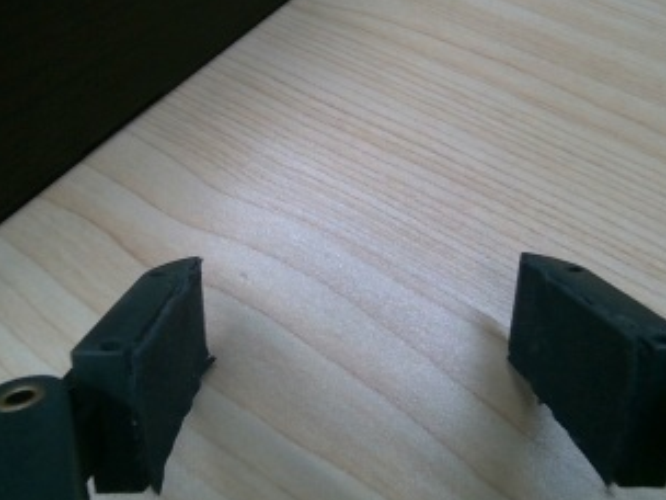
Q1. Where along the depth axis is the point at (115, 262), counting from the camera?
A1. 11.5 centimetres

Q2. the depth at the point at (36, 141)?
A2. 11.5 centimetres

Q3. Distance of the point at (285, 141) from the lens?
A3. 13.6 centimetres

